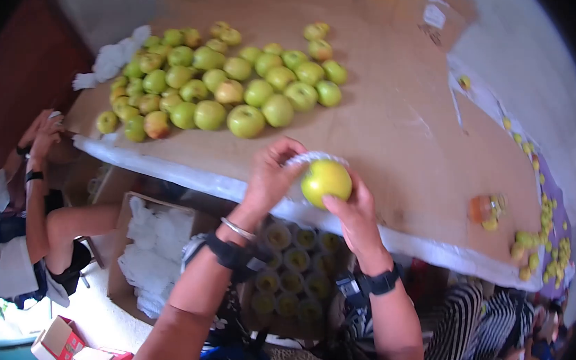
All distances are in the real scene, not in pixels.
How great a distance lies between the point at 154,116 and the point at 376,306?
21.76 inches

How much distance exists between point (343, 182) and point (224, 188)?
0.23m

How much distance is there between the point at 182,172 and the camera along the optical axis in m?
0.41

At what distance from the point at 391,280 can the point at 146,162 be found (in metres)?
0.53

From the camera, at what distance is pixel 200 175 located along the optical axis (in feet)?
1.31

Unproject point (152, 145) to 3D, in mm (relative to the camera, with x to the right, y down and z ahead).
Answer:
(-305, -85, 409)

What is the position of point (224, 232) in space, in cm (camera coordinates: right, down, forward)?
(-8.3, 6.8, 26.6)

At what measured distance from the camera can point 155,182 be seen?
2.511 feet

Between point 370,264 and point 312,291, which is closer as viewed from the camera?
point 370,264

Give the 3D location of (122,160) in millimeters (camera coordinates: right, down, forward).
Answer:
(-401, -58, 404)

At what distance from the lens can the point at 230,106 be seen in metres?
0.42

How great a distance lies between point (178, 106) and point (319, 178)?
341 mm

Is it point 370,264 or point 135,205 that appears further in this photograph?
point 135,205

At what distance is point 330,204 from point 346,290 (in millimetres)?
141

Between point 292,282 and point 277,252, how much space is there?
117mm

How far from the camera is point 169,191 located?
2.299ft

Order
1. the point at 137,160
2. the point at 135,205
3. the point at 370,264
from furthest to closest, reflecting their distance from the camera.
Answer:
the point at 135,205
the point at 137,160
the point at 370,264

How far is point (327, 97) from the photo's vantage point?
0.44 metres

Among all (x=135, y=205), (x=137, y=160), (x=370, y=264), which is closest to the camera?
(x=370, y=264)

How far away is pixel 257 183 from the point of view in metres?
0.27

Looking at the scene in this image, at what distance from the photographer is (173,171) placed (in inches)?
15.92

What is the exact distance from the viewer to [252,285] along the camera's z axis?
607 millimetres
